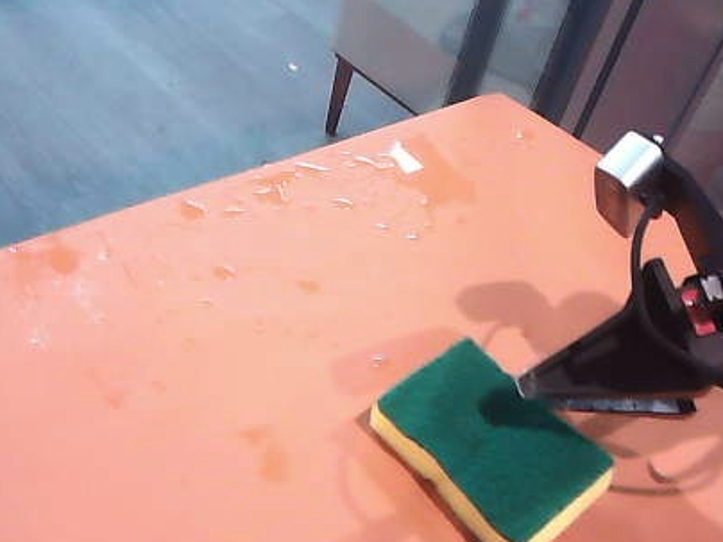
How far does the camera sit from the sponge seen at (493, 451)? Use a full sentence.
The camera sees the sponge seen at (493, 451) at a depth of 39.4 centimetres.

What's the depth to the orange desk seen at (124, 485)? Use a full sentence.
Seen from the camera, the orange desk seen at (124, 485) lies at a depth of 36.9 centimetres.

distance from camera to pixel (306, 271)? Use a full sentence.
From the viewpoint of this photo, pixel (306, 271) is 51.1 centimetres away.

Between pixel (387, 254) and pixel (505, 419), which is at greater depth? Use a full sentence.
Measured from the camera, the farther of pixel (387, 254) and pixel (505, 419) is pixel (387, 254).

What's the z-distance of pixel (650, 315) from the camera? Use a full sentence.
Pixel (650, 315) has a depth from the camera of 36.1 centimetres.

